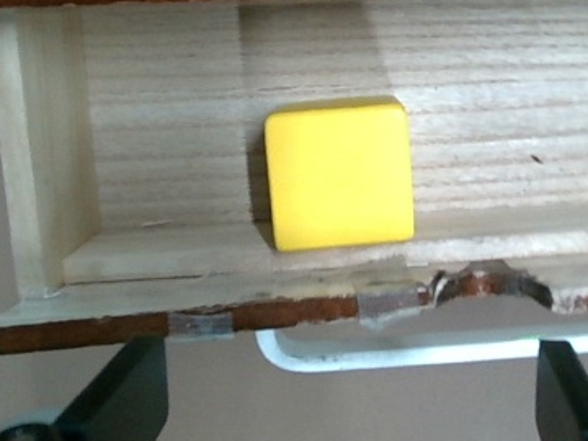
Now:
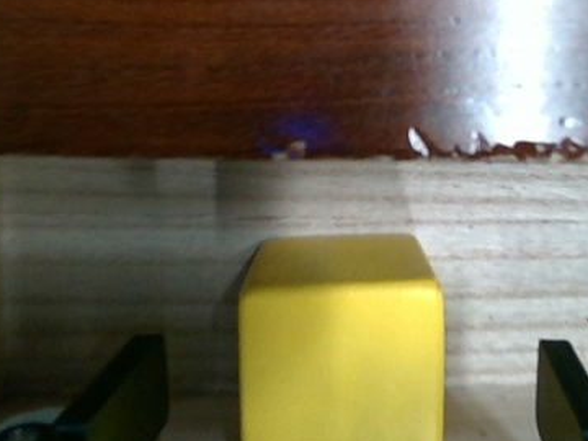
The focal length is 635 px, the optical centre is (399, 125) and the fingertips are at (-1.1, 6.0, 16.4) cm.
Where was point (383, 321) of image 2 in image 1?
[365, 131]
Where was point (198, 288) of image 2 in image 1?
[235, 143]
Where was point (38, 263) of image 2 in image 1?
[118, 130]
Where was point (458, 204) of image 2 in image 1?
[425, 71]
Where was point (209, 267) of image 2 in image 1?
[242, 127]
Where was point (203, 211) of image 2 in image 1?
[234, 85]
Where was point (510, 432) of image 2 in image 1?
[470, 228]
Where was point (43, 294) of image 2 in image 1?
[122, 153]
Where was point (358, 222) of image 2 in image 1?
[350, 88]
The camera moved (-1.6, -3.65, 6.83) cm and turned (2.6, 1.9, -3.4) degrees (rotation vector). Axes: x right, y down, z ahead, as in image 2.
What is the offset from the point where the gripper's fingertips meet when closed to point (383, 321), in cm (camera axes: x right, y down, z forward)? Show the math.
Match in image 1: (365, 131)
Lens distortion: small
Without the rotation = (365, 131) rotated by (-2.6, -1.9, 3.4) degrees = (343, 157)
Parallax in y = 157 − 321 = -164 px
Pixels from centre = 157 − 125 = 32 px
Depth = (focal length × move down − pixels from centre × move ahead) / parallax = (635 × (-3.65) − 32 × 6.83) / (-164) = (-2317.75 − 218.56) / (-164) = -2536.31 / (-164) = 15.5 cm
Right of the camera = (x − centre x) × depth / focal length = (383 − 399) × 15.5 / 635 = -0.4 cm
Down from the camera = (y − centre y) × depth / focal length = (321 − 125) × 15.5 / 635 = 4.8 cm
Offset = (right, down, depth) − fingertips = (-0.4, 4.8, 15.5) − (-1.1, 6.0, 16.4) = (0.7, -1.2, -0.9) cm
Between the fingers? maybe
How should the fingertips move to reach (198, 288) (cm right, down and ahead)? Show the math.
Match in image 1: (235, 143)
Lens distortion: small
Without the rotation = (235, 143) rotated by (-2.6, -1.9, 3.4) degrees = (210, 162)
Parallax in y = 162 − 288 = -126 px
Pixels from centre = 162 − 125 = 37 px
Depth = (focal length × move down − pixels from centre × move ahead) / parallax = (635 × (-3.65) − 37 × 6.83) / (-126) = (-2317.75 − 252.71) / (-126) = -2570.46 / (-126) = 20.4 cm
Right of the camera = (x − centre x) × depth / focal length = (198 − 399) × 20.4 / 635 = -6.5 cm
Down from the camera = (y − centre y) × depth / focal length = (288 − 125) × 20.4 / 635 = 5.2 cm
Offset = (right, down, depth) − fingertips = (-6.5, 5.2, 20.4) − (-1.1, 6.0, 16.4) = (-5.4, -0.8, 4.0) cm
Between the fingers? no
